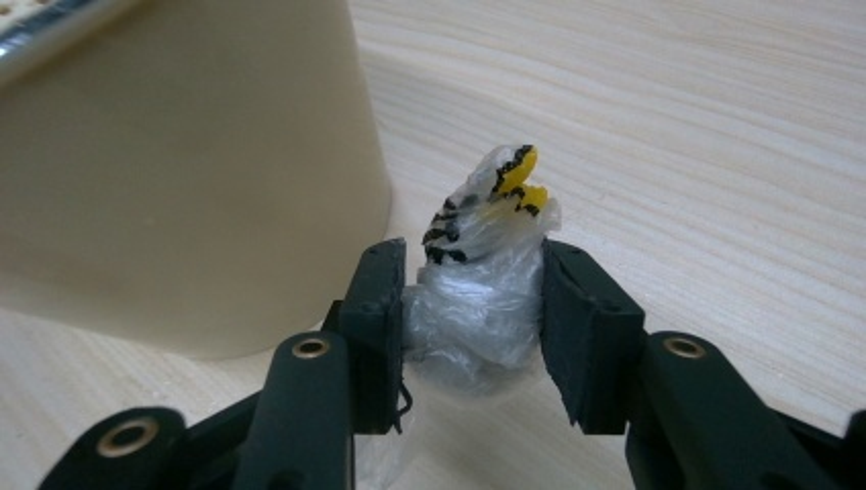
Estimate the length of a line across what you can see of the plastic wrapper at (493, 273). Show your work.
True size ~ 2.6 cm
Endpoints: (426, 264), (540, 280)
Size in the image = sqrt((540 - 426)**2 + (280 - 264)**2) = 115 px
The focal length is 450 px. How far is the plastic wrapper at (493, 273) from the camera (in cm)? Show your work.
Depth = focal length * true size / size in the image = 450 * 2.6 / 115 = 10.2 cm
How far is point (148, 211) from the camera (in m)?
0.097
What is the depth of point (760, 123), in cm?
19.4
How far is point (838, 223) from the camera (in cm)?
16.7
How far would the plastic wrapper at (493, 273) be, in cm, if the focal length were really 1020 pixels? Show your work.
Depth = focal length * true size / size in the image = 1020 * 2.6 / 115 = 23.1 cm
